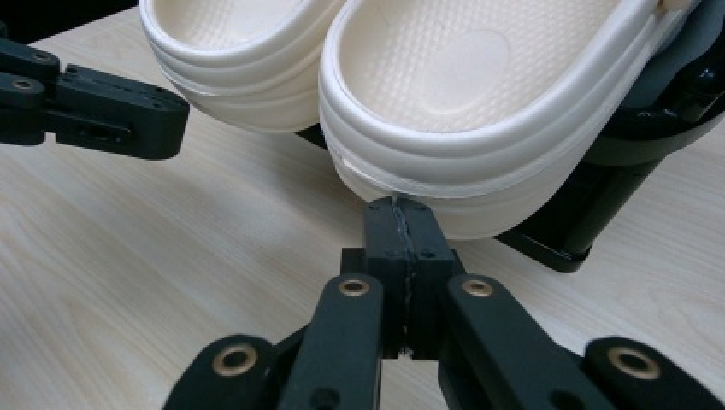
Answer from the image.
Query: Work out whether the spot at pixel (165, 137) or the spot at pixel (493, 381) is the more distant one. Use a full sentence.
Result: Ranking the spot at pixel (165, 137) and the spot at pixel (493, 381) by depth, the farther comes out as the spot at pixel (165, 137).
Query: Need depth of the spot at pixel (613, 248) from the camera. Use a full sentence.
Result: The z-distance from the camera to the spot at pixel (613, 248) is 23.2 cm.
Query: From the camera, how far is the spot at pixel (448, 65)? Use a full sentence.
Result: The range from the camera to the spot at pixel (448, 65) is 12.6 cm.
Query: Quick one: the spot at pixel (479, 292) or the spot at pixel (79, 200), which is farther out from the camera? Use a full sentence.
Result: Of the two, the spot at pixel (79, 200) and the spot at pixel (479, 292), the farther is the spot at pixel (79, 200).
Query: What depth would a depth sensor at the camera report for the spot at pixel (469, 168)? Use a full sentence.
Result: The spot at pixel (469, 168) is at a depth of 8.9 cm.
